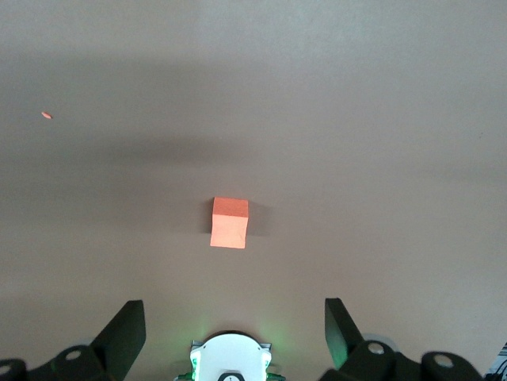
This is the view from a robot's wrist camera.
the orange block at 230,223 side-to-side offset (millimetres; positive means right) = -27
